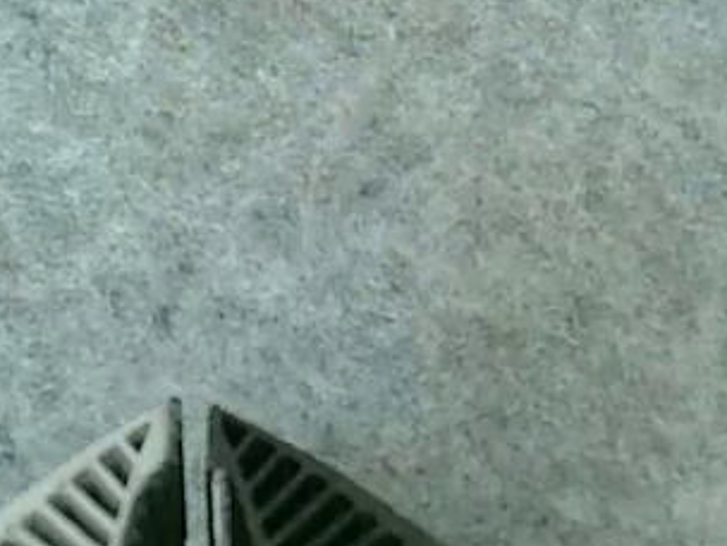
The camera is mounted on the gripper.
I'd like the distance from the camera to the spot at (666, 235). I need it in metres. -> Depth: 0.205 metres.
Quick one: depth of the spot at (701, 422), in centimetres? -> Somewhere near 19.5 centimetres.
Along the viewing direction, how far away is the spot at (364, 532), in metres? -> 0.109 metres.
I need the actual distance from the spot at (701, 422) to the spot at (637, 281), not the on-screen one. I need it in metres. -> I get 0.028 metres.
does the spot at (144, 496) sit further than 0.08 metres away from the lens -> Yep
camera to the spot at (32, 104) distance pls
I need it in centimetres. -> It's roughly 18.1 centimetres from the lens.
